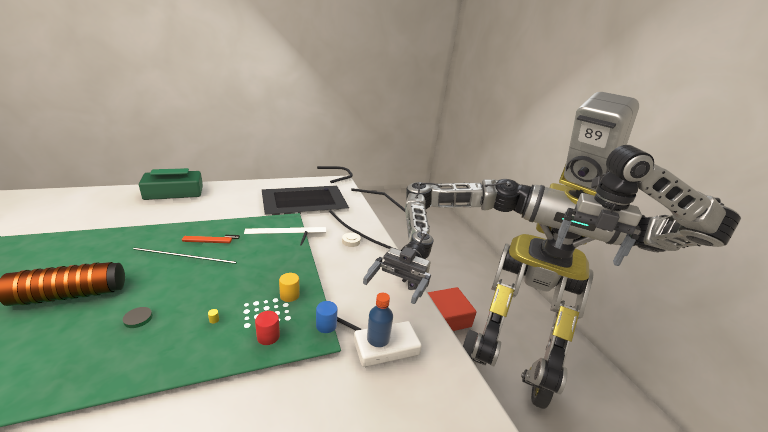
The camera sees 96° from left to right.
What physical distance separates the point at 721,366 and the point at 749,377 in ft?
0.29

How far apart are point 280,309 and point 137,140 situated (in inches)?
94.06

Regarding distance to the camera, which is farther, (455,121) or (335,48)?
(455,121)

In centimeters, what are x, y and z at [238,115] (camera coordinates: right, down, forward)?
(-115.0, -79.5, 274.6)

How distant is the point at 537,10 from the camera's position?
2.17 m

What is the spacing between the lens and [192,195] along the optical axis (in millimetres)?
1496

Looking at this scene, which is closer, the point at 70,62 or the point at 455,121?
the point at 70,62

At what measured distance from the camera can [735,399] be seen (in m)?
1.41

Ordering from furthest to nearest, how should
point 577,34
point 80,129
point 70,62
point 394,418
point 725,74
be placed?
point 80,129 → point 70,62 → point 577,34 → point 725,74 → point 394,418

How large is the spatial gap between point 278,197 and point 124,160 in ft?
6.12

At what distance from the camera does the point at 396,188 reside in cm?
359.8

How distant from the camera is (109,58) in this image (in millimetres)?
2308

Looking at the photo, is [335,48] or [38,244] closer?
[38,244]

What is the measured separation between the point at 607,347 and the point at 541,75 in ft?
5.42

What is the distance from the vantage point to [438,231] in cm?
293.0

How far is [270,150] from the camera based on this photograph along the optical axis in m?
2.97

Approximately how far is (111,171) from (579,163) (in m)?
3.10

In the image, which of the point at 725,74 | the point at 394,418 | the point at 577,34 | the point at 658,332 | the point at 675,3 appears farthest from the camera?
the point at 577,34

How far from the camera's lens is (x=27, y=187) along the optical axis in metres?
2.50

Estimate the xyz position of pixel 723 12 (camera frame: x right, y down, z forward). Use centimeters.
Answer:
(131.3, -78.7, 134.3)

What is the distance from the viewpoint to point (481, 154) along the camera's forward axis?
9.250 feet

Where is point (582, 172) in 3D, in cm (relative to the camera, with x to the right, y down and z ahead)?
(57.3, -12.6, 100.3)

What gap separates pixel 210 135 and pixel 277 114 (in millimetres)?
546
